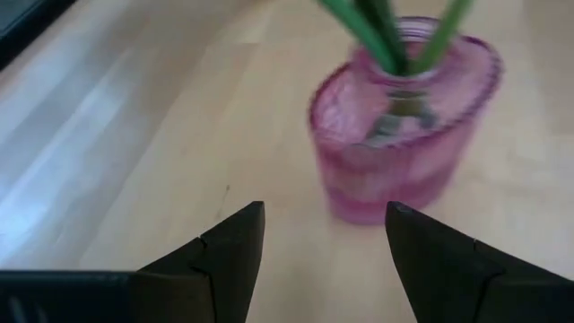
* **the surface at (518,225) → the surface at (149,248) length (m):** 0.184
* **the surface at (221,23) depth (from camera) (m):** 0.269
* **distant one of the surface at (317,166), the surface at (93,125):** surface at (93,125)
